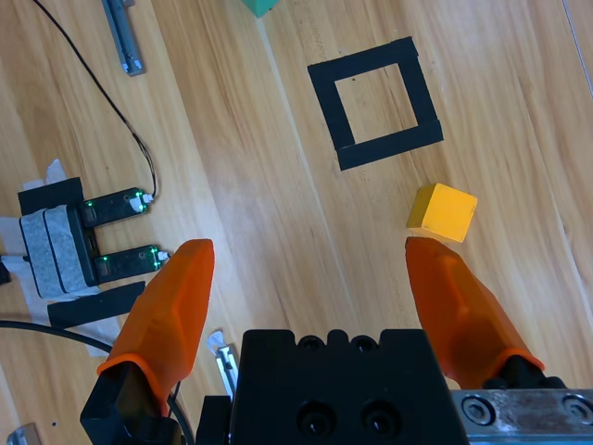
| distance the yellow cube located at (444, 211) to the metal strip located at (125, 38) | 312 millimetres. |
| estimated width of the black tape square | 102 millimetres. |
